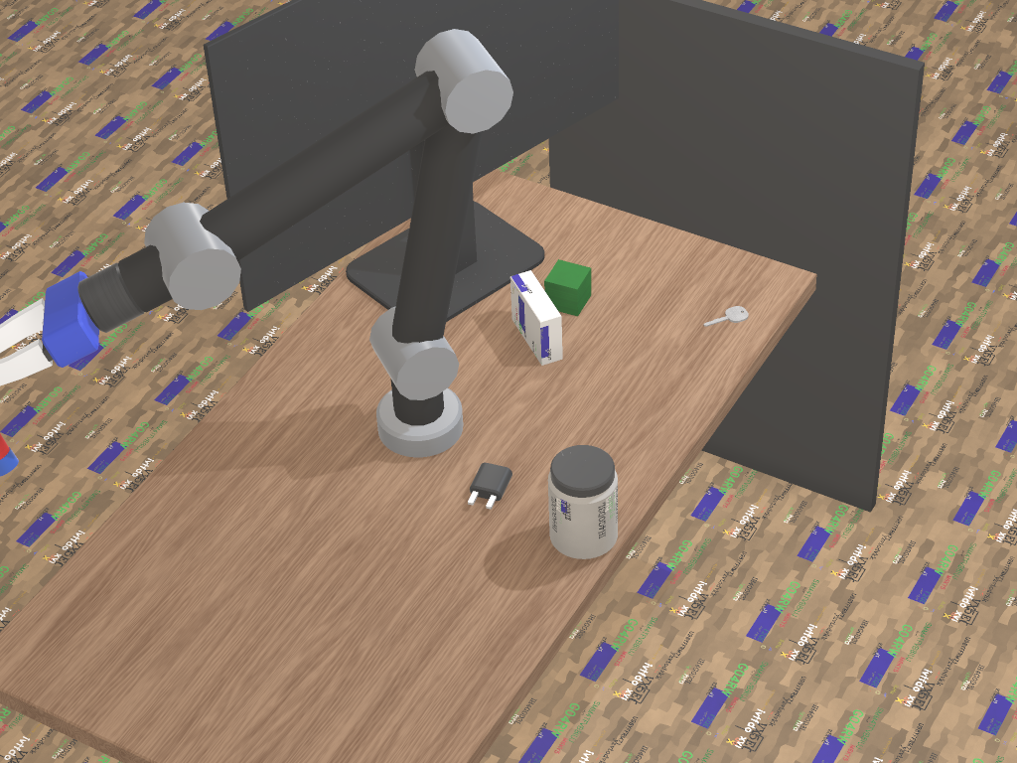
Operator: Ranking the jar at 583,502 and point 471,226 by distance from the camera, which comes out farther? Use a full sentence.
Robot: Of the jar at 583,502 and point 471,226, the one sitting further away is point 471,226.
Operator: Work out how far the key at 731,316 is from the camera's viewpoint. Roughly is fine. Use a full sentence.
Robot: The distance between the lens and the key at 731,316 is 2.8 meters.
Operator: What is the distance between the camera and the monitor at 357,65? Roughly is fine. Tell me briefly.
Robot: The scene depth at the monitor at 357,65 is 2.6 meters.
